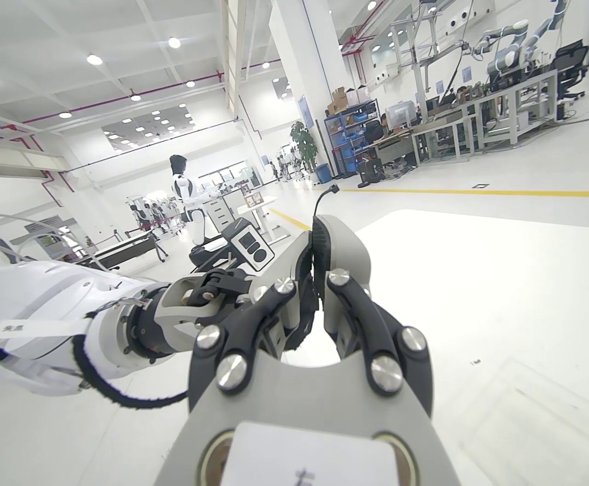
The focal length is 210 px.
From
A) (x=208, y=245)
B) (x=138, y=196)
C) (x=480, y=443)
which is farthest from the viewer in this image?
(x=138, y=196)

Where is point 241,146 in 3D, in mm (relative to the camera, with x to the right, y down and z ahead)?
(-2204, -2520, 6350)

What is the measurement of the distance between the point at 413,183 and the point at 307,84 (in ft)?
10.503

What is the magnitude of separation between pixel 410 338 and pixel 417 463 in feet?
0.090

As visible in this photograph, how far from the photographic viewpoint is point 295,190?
5.504 metres

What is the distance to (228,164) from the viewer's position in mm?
6283

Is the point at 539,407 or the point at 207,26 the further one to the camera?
the point at 207,26

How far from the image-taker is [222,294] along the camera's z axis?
16.0 centimetres

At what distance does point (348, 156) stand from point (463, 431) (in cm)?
492.6

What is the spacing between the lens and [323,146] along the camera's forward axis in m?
4.839

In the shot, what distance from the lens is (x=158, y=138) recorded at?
19.236 ft

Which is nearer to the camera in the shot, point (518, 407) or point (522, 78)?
point (518, 407)

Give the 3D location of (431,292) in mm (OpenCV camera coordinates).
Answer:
(224, 122, 384)

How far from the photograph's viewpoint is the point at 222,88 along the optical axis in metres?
6.139

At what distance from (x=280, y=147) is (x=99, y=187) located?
495.5 centimetres

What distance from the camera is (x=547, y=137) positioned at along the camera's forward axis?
2.845 meters

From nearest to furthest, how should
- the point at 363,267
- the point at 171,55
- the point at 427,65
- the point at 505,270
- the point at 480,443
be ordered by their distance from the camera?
the point at 363,267, the point at 480,443, the point at 505,270, the point at 427,65, the point at 171,55

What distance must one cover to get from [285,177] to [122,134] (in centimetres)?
457.5

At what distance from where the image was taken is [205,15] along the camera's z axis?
4.486 meters

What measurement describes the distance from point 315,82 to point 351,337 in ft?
17.747

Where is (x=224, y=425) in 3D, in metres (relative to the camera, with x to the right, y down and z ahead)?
(-0.021, 0.047, 0.049)

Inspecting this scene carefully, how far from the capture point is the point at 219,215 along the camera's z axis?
134.84 inches

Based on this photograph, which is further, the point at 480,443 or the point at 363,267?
the point at 480,443
